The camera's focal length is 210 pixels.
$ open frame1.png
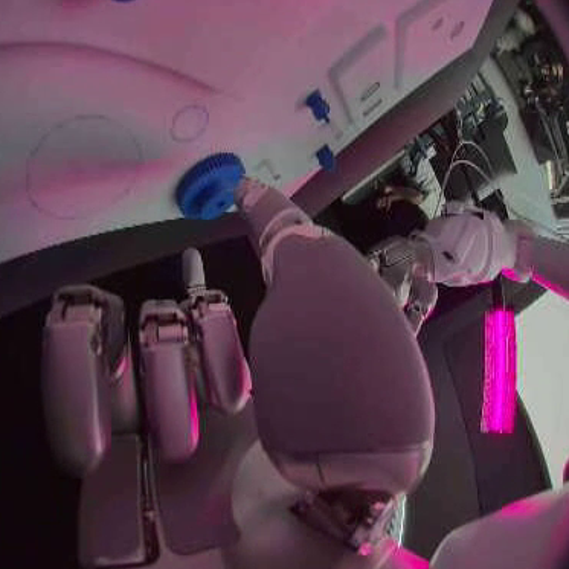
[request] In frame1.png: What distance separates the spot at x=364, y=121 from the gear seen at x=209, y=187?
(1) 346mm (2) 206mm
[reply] 2
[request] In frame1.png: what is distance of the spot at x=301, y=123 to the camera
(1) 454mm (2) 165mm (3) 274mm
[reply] 2
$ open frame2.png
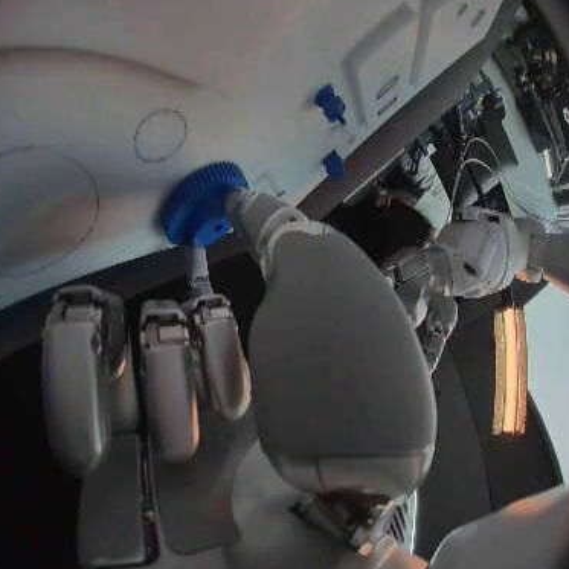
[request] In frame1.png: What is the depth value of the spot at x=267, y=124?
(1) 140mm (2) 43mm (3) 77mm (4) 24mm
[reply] 1
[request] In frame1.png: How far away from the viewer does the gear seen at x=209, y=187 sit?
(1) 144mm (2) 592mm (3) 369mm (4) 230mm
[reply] 1
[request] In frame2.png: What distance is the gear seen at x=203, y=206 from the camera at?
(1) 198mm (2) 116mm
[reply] 2
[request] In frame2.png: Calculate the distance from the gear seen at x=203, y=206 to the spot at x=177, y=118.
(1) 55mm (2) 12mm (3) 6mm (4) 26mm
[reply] 1
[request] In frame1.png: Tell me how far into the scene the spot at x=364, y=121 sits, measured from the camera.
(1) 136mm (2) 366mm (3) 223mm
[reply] 3
